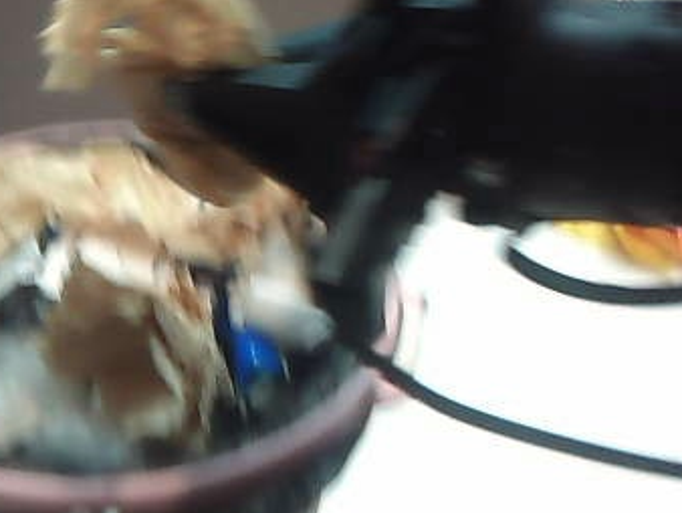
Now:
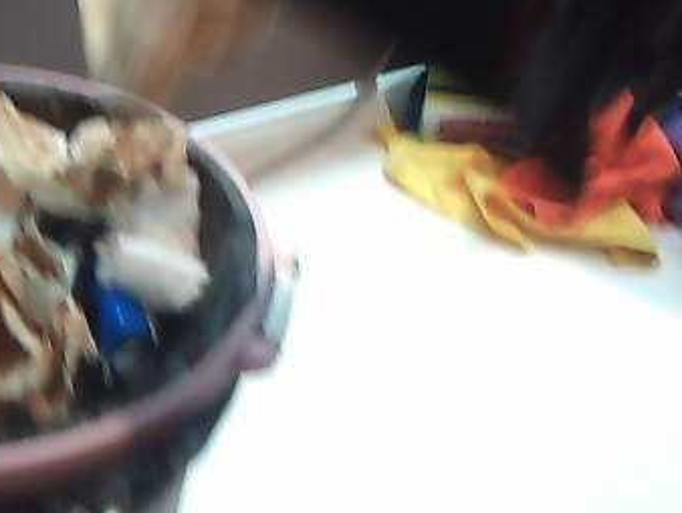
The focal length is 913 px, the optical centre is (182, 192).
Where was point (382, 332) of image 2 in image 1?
[517, 369]
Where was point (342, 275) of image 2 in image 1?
[473, 312]
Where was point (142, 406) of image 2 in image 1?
[277, 438]
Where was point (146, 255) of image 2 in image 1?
[276, 298]
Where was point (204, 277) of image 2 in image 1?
[331, 317]
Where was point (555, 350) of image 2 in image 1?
out of view
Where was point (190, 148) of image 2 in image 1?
hidden
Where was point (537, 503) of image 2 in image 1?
out of view
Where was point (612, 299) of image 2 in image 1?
out of view
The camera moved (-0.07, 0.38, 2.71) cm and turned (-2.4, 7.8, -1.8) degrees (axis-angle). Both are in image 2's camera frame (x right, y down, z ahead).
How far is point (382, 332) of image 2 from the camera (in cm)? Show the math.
Match in image 1: (517, 369)
Lens distortion: small
Without the rotation = (517, 369) rotated by (2.4, -7.8, 1.8) degrees = (375, 332)
Parallax in x = 375 - 382 = -7 px, too small to triangulate
Depth by eye ~ 73.3 cm
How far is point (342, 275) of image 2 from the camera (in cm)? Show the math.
Match in image 1: (473, 312)
Lens distortion: small
Without the rotation = (473, 312) rotated by (2.4, -7.8, 1.8) degrees = (337, 277)
Parallax in x = 337 - 342 = -5 px, too small to triangulate
Depth by eye ~ 78.8 cm
